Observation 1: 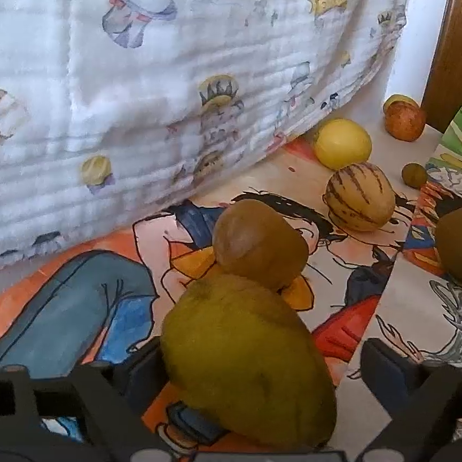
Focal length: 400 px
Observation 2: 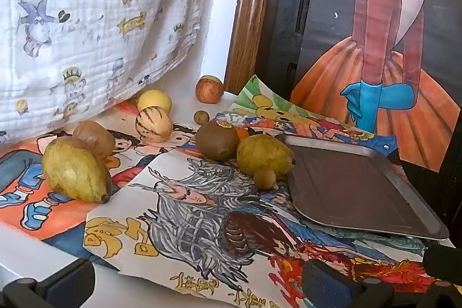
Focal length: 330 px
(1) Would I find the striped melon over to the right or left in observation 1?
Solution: right
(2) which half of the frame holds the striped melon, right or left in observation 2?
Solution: left
